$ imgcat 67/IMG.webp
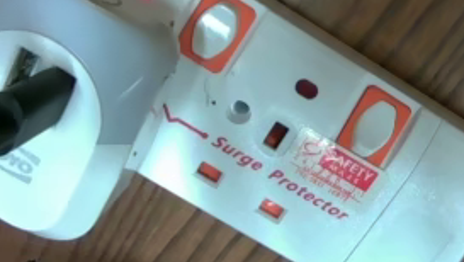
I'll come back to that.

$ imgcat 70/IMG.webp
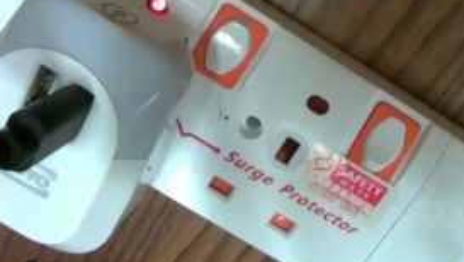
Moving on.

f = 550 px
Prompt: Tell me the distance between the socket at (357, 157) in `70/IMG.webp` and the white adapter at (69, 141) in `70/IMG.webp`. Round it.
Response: 8 centimetres

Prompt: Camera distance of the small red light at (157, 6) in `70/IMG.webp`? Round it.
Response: 16 centimetres

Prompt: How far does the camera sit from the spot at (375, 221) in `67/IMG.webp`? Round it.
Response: 17 centimetres

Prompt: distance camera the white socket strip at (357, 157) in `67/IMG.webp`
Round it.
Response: 16 centimetres

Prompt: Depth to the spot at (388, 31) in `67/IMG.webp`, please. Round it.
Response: 17 centimetres

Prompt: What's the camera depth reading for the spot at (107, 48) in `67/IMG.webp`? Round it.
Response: 13 centimetres

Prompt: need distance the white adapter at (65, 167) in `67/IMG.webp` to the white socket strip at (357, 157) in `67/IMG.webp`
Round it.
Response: 8 centimetres

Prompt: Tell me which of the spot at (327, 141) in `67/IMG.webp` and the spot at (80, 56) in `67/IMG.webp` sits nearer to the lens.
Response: The spot at (80, 56) in `67/IMG.webp`

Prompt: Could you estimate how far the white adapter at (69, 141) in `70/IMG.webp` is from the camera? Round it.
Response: 14 centimetres

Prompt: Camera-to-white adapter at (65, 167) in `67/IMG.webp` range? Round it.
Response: 14 centimetres

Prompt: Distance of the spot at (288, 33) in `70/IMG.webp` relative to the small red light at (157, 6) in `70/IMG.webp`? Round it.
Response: 4 centimetres

